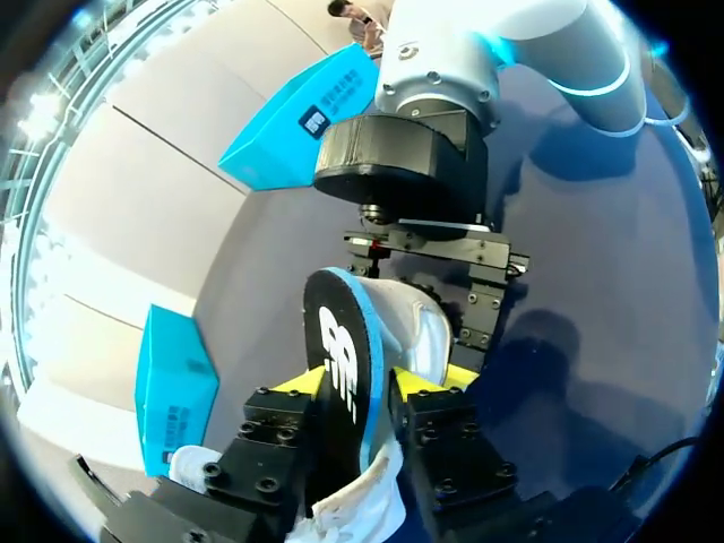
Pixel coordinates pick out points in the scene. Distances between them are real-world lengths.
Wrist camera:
| direct distance the point at column 438, row 347–the point at column 508, row 128 | 0.290 meters |
| the point at column 491, row 217 z-depth | 0.201 meters |
| camera-to-point at column 438, row 347 distance | 0.118 meters |
| more distant of the point at column 299, row 232 / the point at column 524, row 201 | the point at column 299, row 232 |
